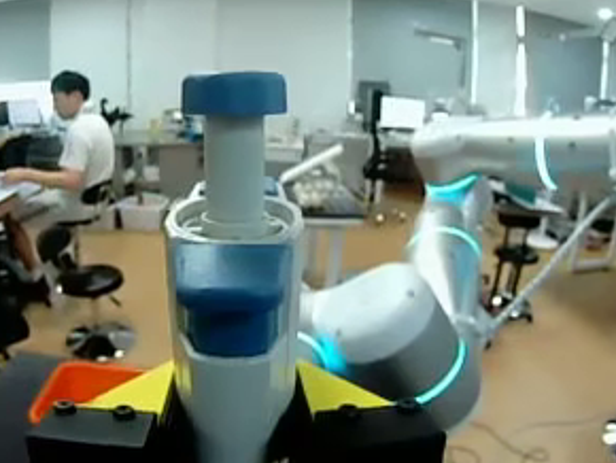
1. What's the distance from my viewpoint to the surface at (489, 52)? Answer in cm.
Around 528.7 cm
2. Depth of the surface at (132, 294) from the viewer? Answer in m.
Around 2.685 m
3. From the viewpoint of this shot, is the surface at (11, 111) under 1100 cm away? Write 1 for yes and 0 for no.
1
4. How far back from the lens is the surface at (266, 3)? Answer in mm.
Around 4792 mm
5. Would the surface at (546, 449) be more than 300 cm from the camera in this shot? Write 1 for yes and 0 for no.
0
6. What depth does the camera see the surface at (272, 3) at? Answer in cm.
Around 480.3 cm
